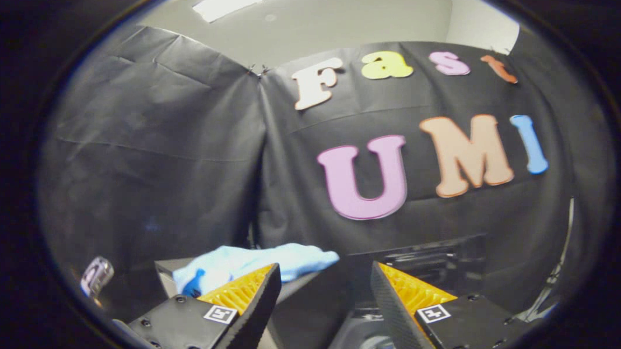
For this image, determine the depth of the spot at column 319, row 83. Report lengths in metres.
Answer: 0.772 metres
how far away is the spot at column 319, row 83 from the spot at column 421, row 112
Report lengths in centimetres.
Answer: 46.4 centimetres
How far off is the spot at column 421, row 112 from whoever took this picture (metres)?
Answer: 0.551 metres
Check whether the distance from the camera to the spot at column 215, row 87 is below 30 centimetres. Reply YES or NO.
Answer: NO
